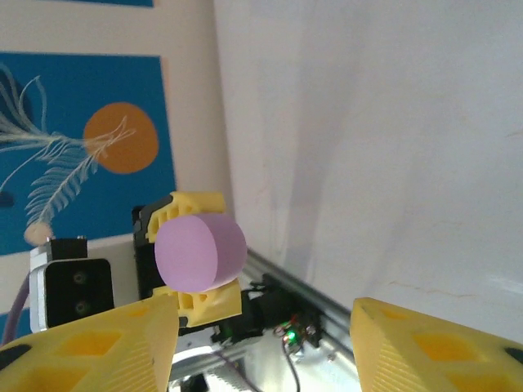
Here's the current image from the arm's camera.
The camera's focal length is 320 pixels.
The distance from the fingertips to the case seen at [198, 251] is 7.1 cm.
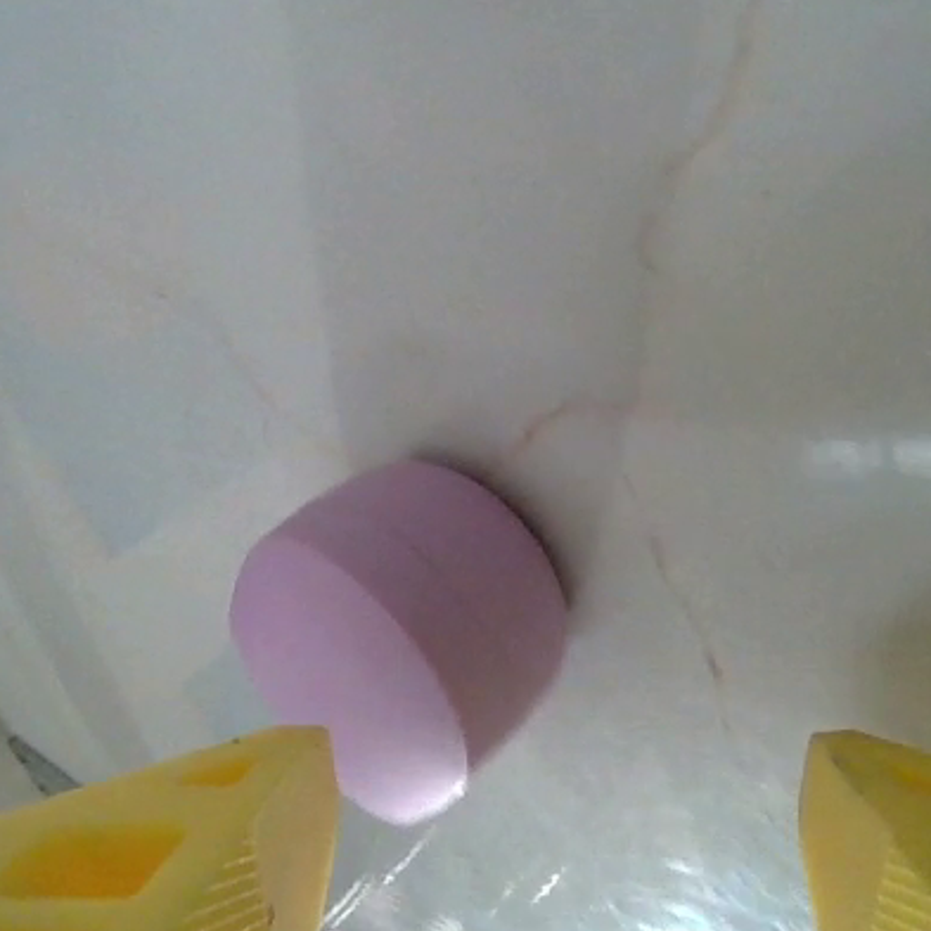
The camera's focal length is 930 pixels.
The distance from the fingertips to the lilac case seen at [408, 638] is 2.2 cm.
